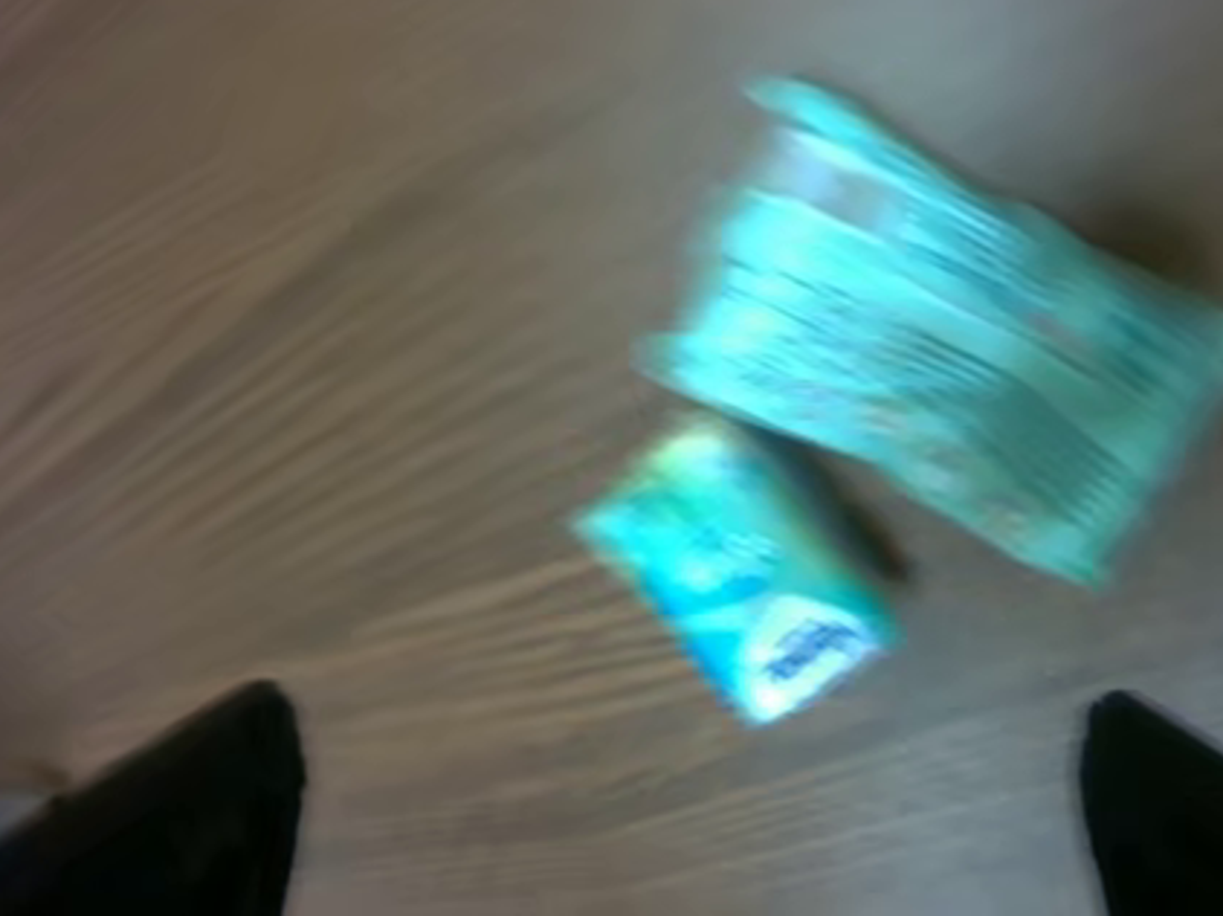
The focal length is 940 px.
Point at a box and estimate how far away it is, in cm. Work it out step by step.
Pixel: (737, 569)
Edges: (647, 449), (852, 670)
Apparent size = sqrt((852 - 647)^2 + (670 - 449)^2) = 301 px
Real size: about 7.5 cm
Distance from the camera = focal length * real size / apparent size = 940 * 7.5 / 301 = 23.4 cm
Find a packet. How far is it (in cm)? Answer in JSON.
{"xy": [969, 323], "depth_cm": 20.6}
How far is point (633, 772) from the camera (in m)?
0.296
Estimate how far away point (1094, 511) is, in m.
0.199
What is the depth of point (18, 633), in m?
0.362
